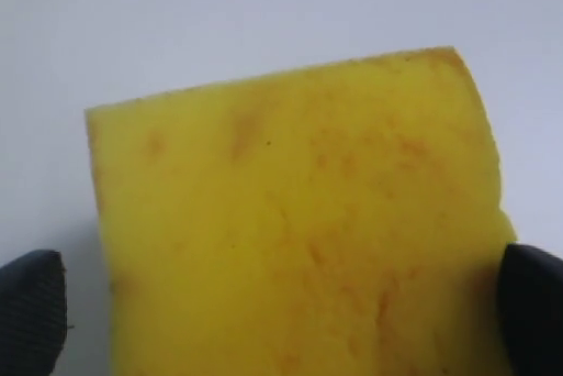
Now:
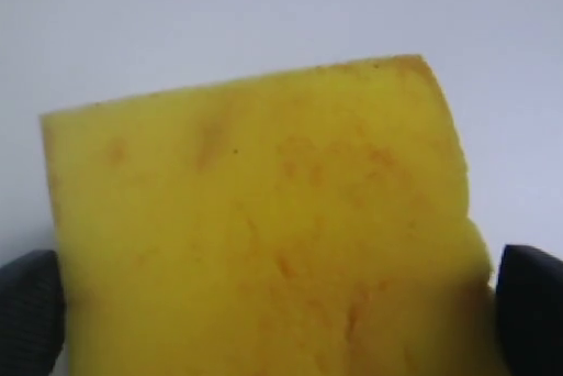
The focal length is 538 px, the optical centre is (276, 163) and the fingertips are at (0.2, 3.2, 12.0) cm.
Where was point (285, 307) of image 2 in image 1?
[317, 293]
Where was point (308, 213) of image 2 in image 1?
[340, 203]
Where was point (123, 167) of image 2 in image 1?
[162, 159]
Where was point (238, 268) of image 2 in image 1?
[271, 256]
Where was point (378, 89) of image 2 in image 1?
[410, 81]
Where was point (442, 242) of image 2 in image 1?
[474, 231]
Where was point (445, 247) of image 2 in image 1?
[476, 236]
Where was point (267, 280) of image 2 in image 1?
[299, 268]
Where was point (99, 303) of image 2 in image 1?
[139, 288]
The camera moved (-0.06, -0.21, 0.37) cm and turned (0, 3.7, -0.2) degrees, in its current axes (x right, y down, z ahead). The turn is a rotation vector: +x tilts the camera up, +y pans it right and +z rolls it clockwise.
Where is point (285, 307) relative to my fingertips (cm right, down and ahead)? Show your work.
Same point in image 1: (317, 293)
Lens distortion: small
Without the rotation = (317, 293) rotated by (0, -3.7, 0.2) degrees = (282, 293)
Shift in y = 293 - 307 = -14 px
Pixels from centre = 293 - 163 = 130 px
Depth = (focal length × move down - pixels from centre × move ahead) / shift = (538 × (-0.21) - 130 × 0.37) / (-14) = (-112.98 - 48.1) / (-14) = -161.08 / (-14) = 11.5 cm
Right of the camera = (x - centre x) × depth / focal length = (285 - 276) × 11.5 / 538 = 0.2 cm
Down from the camera = (y - centre y) × depth / focal length = (307 - 163) × 11.5 / 538 = 3.1 cm
From the fingertips = (right, down, depth) - fingertips = (0.2, 3.1, 11.5) - (0.2, 3.2, 12.0) = (0.0, -0.1, -0.5) cm
Is that point where the fingertips would close? yes
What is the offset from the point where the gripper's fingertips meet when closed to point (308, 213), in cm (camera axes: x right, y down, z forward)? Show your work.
Same point in image 1: (340, 203)
Lens distortion: small
Without the rotation = (340, 203) rotated by (0, -3.7, 0.2) degrees = (305, 203)
Shift in y = 203 - 213 = -10 px
Pixels from centre = 203 - 163 = 40 px
Depth = (focal length × move down - pixels from centre × move ahead) / shift = (538 × (-0.21) - 40 × 0.37) / (-10) = (-112.98 - 14.8) / (-10) = -127.78 / (-10) = 12.8 cm
Right of the camera = (x - centre x) × depth / focal length = (308 - 276) × 12.8 / 538 = 0.8 cm
Down from the camera = (y - centre y) × depth / focal length = (213 - 163) × 12.8 / 538 = 1.2 cm
From the fingertips = (right, down, depth) - fingertips = (0.8, 1.2, 12.8) - (0.2, 3.2, 12.0) = (0.6, -2.0, 0.8) cm
Is that point where the fingertips would close? maybe
